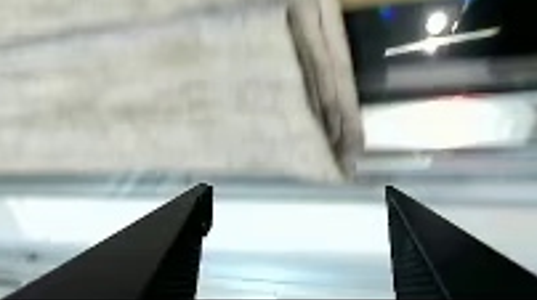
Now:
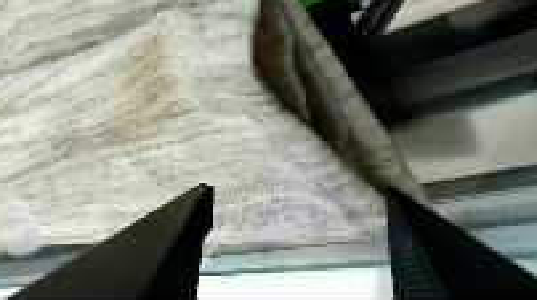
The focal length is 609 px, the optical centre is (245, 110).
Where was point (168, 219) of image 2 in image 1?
on the gripper
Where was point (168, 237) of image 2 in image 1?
on the gripper
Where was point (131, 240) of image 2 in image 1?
on the gripper
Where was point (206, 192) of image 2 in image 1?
on the gripper
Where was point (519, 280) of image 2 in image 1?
on the gripper
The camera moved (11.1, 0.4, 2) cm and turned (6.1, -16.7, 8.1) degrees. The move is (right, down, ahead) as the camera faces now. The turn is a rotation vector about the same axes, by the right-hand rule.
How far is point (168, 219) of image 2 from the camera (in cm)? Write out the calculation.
Same point in image 1: it moves with the camera, so can't triangulate
Estimated depth ≈ 13.9 cm
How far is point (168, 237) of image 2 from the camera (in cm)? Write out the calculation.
Same point in image 1: it moves with the camera, so can't triangulate
Estimated depth ≈ 13.0 cm
